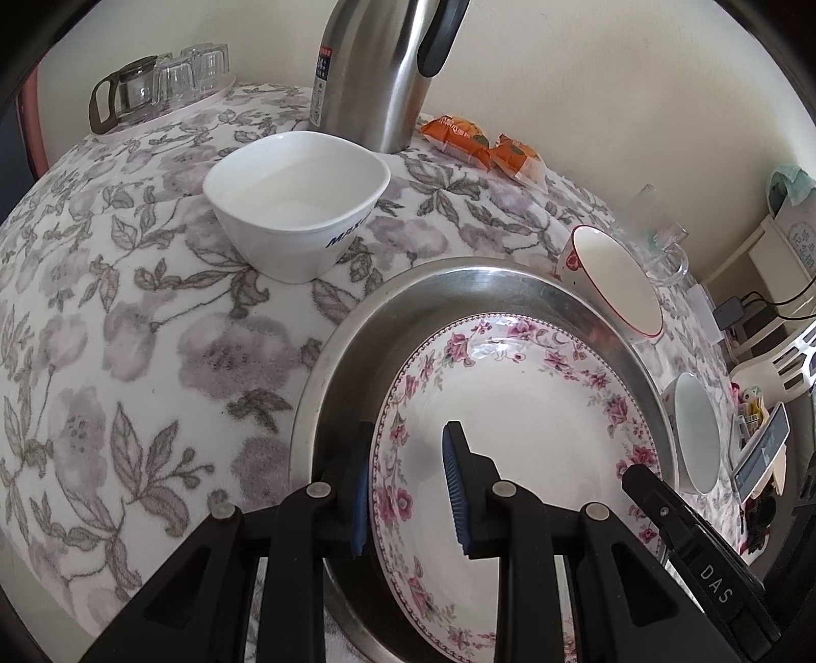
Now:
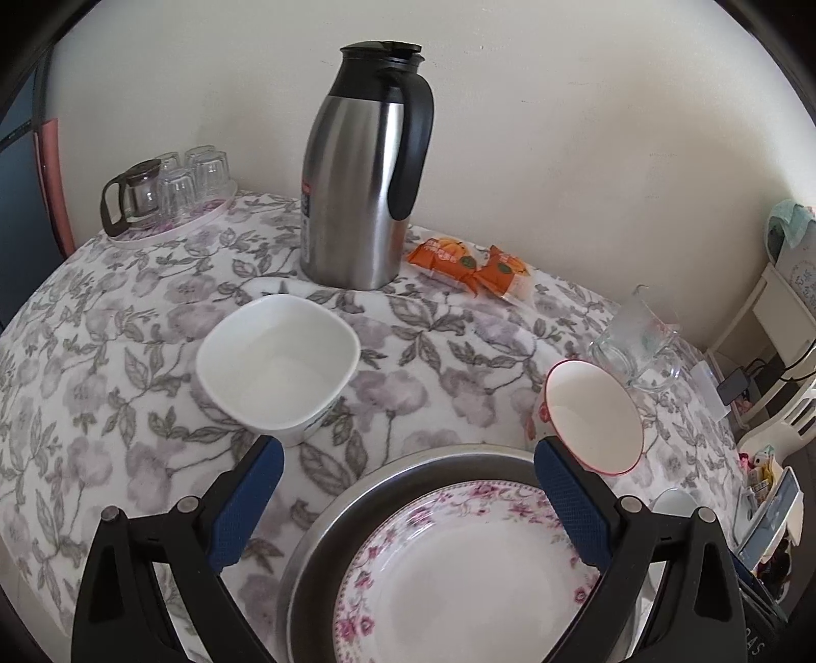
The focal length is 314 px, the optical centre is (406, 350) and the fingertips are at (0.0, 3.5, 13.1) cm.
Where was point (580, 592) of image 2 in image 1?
[622, 467]
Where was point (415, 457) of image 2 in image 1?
[452, 262]
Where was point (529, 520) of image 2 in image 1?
[565, 375]
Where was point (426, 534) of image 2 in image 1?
[464, 373]
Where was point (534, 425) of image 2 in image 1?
[560, 278]
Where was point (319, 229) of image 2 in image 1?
[336, 89]
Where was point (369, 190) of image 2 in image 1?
[394, 53]
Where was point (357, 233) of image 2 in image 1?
[375, 95]
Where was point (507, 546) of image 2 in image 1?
[544, 404]
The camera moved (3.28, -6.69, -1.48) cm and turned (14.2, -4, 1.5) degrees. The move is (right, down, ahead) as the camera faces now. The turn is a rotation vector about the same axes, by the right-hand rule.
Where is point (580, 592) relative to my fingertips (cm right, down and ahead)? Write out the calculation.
In image 1: (622, 467)
Lens distortion: too large to triangulate
Depth by eye ≈ 14.4 cm
Right of the camera ≈ 12.2 cm
Down from the camera ≈ 16.9 cm
From the fingertips = (right, down, depth) - fingertips = (12.2, 16.9, 14.4) - (0.0, 3.5, 13.1) = (12.2, 13.4, 1.3) cm
Is that point where the fingertips would close? no
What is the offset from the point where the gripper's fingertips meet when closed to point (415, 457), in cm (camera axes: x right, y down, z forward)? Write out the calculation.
In image 1: (452, 262)
Lens distortion: small
Corrected for the turn = (452, 262) rotated by (-14.2, 4, -1.5) degrees = (471, 340)
Disparity in y = 340 - 457 = -117 px
Pixels from centre = 340 - 350 = -10 px
Depth = (focal length · move down - pixels from centre · move ahead) / disparity = (314 · (-6.69) - (-10) · (-1.48)) / (-117) = (-2100.66 - 14.8) / (-117) = -2115.46 / (-117) = 18.1 cm
Right of the camera ≈ 0.5 cm
Down from the camera ≈ 6.4 cm
From the fingertips = (right, down, depth) - fingertips = (0.5, 6.4, 18.1) - (0.0, 3.5, 13.1) = (0.5, 2.9, 5.0) cm
Is that point where the fingertips would close? no
